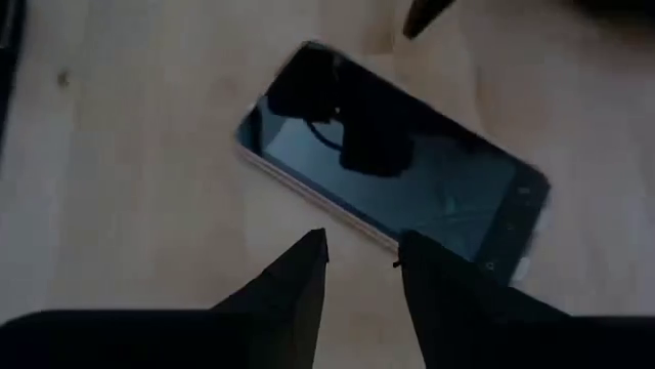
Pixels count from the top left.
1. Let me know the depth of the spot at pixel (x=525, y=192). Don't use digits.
eighteen centimetres
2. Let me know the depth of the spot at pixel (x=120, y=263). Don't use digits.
sixteen centimetres
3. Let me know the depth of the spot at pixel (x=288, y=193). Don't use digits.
seventeen centimetres
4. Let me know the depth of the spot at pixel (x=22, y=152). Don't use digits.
seventeen centimetres
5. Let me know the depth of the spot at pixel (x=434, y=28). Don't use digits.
twenty centimetres
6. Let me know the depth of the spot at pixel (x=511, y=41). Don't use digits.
twenty centimetres
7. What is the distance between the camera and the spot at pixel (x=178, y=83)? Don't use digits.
eighteen centimetres
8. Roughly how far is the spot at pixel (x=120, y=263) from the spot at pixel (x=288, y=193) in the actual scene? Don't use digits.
nine centimetres
